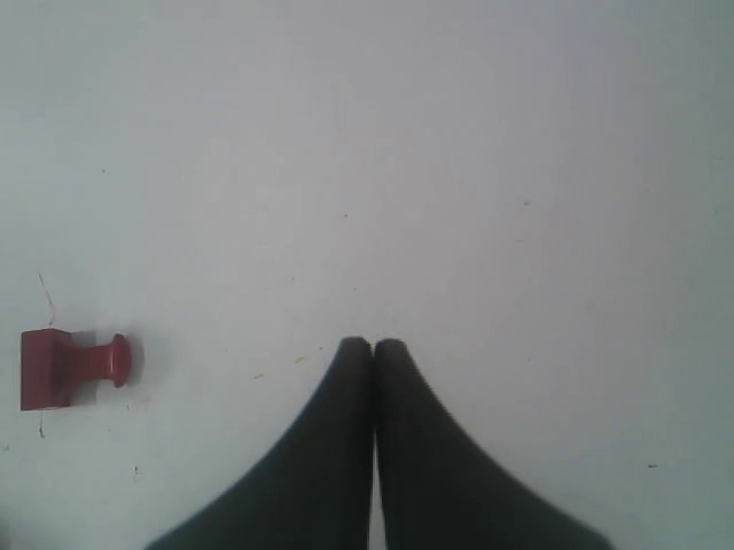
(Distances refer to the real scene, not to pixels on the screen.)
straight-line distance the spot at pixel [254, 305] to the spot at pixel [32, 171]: 174 millimetres
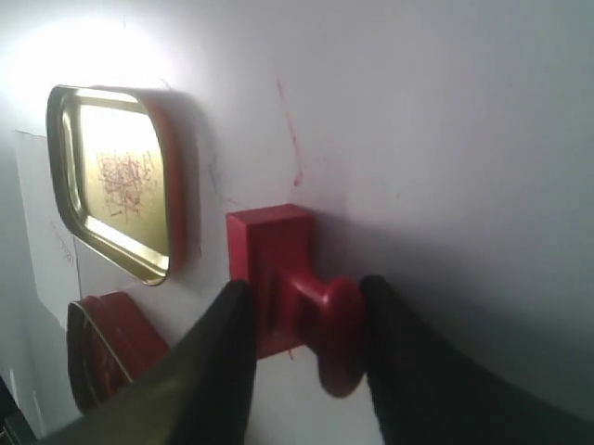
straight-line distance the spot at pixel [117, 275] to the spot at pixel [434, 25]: 216 millimetres
